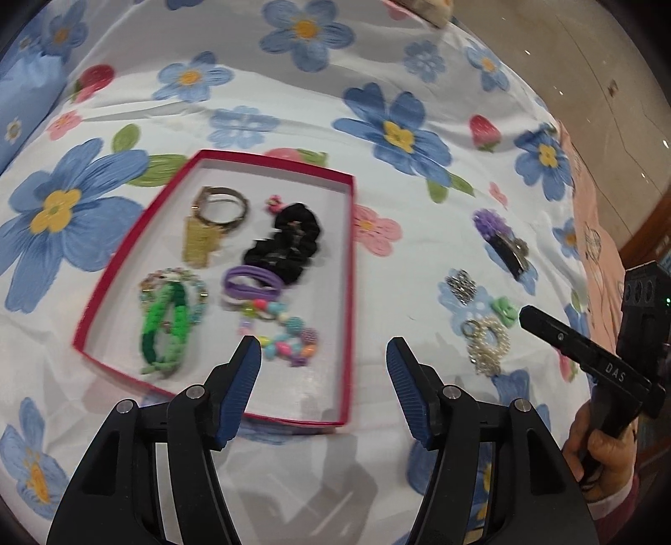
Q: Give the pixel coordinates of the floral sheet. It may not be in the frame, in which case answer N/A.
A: 419,234
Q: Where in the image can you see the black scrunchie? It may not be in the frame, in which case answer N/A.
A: 285,243
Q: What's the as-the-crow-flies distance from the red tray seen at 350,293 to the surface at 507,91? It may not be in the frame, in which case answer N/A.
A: 74.0 cm
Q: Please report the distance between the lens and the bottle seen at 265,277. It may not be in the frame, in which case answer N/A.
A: N/A
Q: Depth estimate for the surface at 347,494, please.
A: 11.9 cm
